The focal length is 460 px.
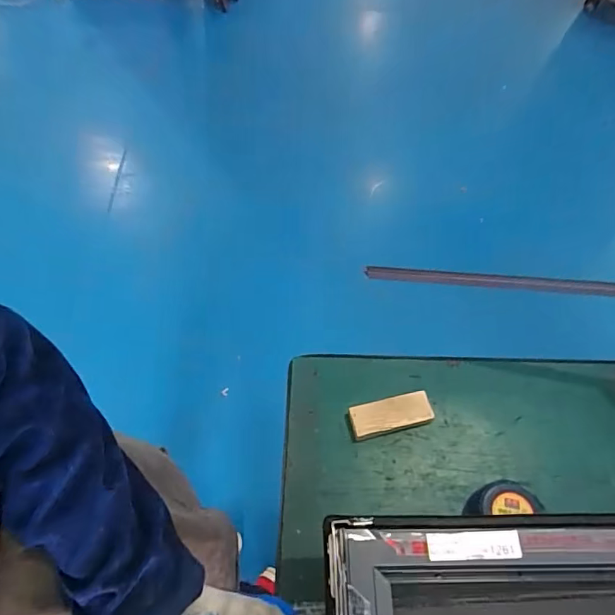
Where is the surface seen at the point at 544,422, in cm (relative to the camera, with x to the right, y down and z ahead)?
(28.2, 13.7, 54.3)

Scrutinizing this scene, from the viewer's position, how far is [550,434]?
0.535 metres

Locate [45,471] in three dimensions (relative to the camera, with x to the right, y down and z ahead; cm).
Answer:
(-18.1, 11.3, 31.4)

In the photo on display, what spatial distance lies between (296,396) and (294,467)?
88mm

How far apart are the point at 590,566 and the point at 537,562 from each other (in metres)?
0.042

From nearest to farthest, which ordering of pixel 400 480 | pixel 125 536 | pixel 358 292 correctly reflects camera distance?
1. pixel 125 536
2. pixel 400 480
3. pixel 358 292

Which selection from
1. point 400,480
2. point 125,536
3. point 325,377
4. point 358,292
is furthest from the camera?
point 358,292

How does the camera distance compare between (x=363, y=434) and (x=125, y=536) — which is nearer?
(x=125, y=536)

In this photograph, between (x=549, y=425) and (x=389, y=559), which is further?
(x=549, y=425)

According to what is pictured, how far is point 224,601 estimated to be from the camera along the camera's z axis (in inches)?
13.52

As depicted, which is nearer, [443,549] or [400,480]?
[443,549]

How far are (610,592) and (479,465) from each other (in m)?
0.174

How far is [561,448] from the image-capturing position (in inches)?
20.64

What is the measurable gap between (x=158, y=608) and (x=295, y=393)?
284mm

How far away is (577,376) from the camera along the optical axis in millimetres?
570

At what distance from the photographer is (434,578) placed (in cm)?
35.5

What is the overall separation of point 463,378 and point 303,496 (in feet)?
0.801

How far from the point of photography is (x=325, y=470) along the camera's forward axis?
52.1cm

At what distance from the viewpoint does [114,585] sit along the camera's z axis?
1.041ft

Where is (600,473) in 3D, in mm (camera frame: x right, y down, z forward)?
(324, 184, 505)

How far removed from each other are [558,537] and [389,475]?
0.190m

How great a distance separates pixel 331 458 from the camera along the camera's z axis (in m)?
0.530

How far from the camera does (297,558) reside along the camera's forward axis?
47.6 centimetres
